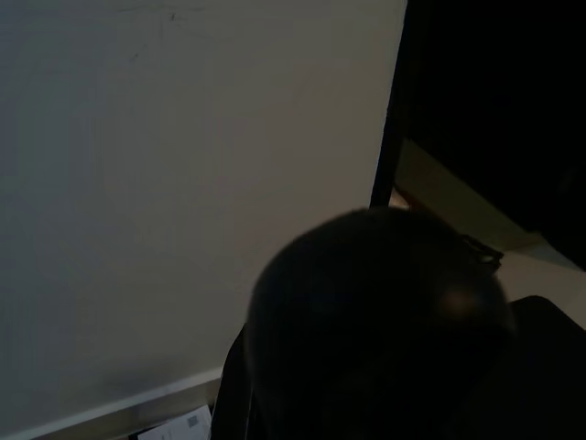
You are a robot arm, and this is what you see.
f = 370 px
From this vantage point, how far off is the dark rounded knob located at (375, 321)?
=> About 7.1 cm.
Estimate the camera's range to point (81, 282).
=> About 49.2 cm.
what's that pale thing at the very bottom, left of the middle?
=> something white and flat with printing on it, maybe a label or paper
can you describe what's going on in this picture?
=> it's a very dim indoor shot with a dark, rounded object filling the lower middle. a plain pale wall or panel takes up the left side, and big black shapes cover much of the right. there's also a bit of something white with printing on it near the bottom.
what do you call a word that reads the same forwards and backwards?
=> it's called a palindrome.
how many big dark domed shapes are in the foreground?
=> there's just one.
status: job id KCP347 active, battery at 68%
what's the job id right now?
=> KCP347
